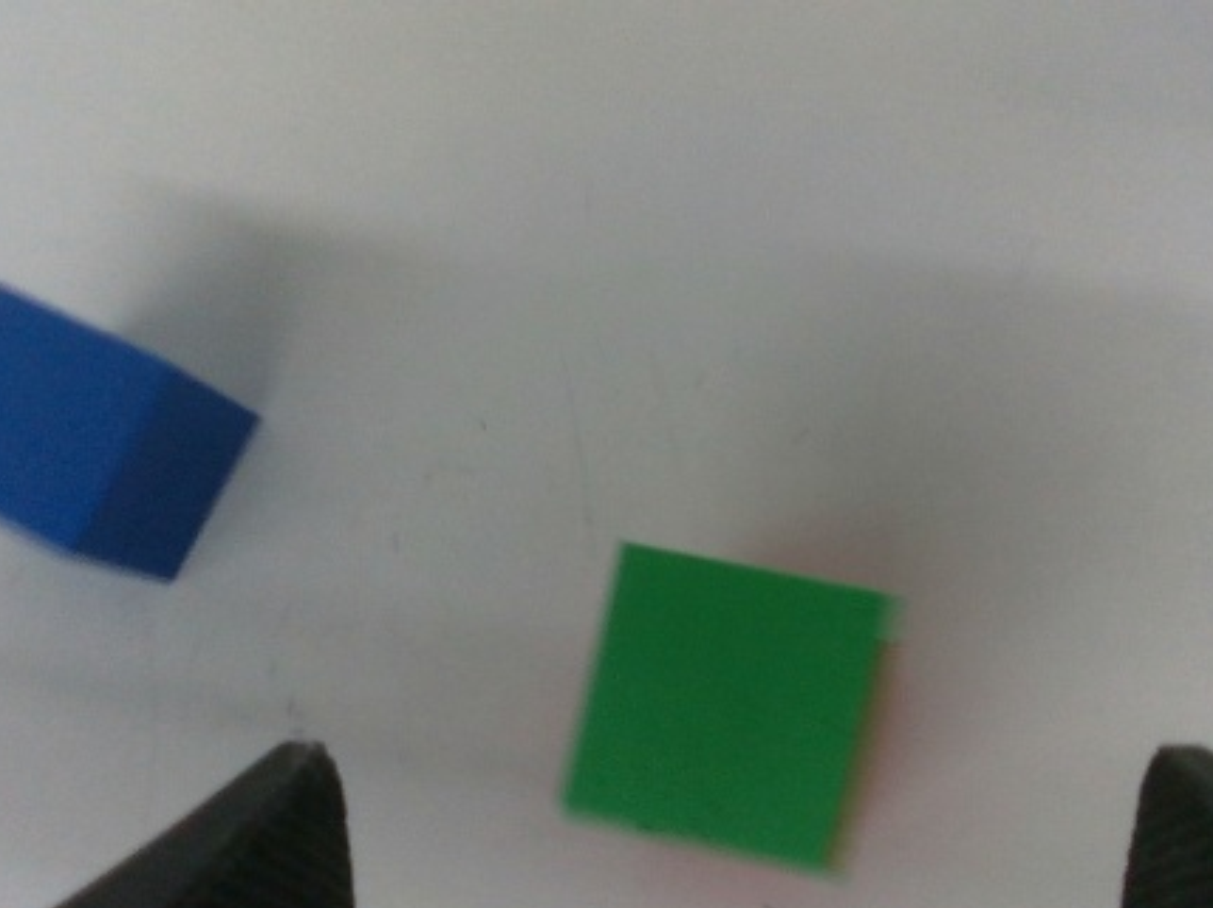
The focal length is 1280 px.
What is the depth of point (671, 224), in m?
0.340
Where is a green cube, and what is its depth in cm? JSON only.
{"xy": [736, 666], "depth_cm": 22.2}
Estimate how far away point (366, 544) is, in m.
0.334
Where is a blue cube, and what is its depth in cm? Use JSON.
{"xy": [72, 434], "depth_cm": 29.3}
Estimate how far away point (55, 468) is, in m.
0.292
